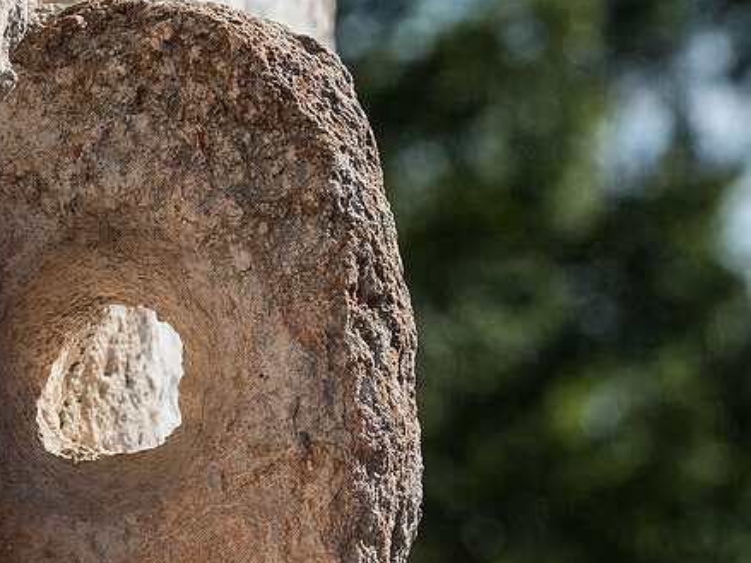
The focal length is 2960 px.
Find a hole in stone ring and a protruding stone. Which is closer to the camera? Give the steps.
Hole in stone ring: pixel (113, 385), depth ≈ 97.9 cm
Protruding stone: pixel (267, 404), depth ≈ 81.9 cm
Comparison: 81.9 < 97.9
Answer: protruding stone
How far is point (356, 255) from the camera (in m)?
0.828
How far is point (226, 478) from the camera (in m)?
0.823
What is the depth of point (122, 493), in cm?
84.7
